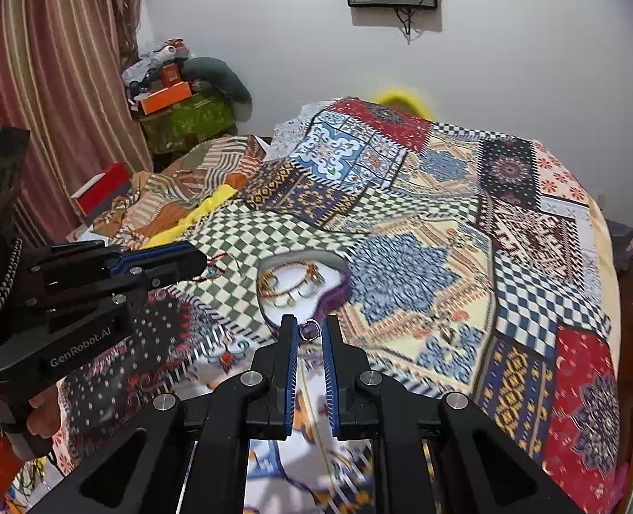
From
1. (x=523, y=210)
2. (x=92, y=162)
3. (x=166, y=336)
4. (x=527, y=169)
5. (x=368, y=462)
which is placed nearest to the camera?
(x=368, y=462)

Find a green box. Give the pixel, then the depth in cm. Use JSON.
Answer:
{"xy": [186, 119], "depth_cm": 128.3}

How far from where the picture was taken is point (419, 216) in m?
0.372

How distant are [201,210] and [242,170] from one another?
0.443 metres

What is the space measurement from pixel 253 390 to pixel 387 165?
540 millimetres

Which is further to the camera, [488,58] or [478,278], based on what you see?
[488,58]

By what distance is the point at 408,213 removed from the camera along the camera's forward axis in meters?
0.402

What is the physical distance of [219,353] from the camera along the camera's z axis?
0.264 meters

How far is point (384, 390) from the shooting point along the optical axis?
0.239ft

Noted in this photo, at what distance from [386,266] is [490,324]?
133 millimetres

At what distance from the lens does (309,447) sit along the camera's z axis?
16.2 centimetres

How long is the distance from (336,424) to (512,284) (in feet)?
0.927

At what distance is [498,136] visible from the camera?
56.1 centimetres

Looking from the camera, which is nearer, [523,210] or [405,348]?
[405,348]

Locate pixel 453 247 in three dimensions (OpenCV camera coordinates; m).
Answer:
(0.163, -0.011, 0.305)

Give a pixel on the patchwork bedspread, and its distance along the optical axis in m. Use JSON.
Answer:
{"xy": [448, 246], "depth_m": 0.309}

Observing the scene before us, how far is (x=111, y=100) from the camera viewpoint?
117.8 centimetres

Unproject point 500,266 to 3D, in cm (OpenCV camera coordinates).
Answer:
(22.6, 1.1, 28.9)

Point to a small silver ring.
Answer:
[310,325]

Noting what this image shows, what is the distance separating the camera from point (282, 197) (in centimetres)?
48.3
